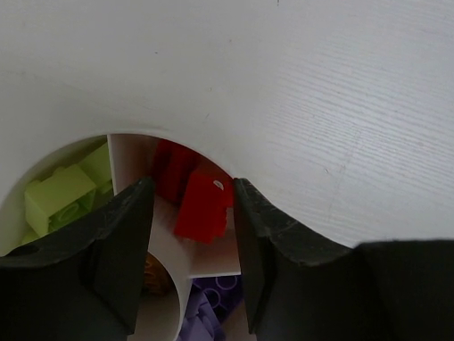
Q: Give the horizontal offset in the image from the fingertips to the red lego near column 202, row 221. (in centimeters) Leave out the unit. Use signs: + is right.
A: +0.5
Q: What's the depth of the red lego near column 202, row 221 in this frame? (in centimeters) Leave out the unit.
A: 16.7
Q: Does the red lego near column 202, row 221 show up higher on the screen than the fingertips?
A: no
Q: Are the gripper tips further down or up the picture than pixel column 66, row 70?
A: down
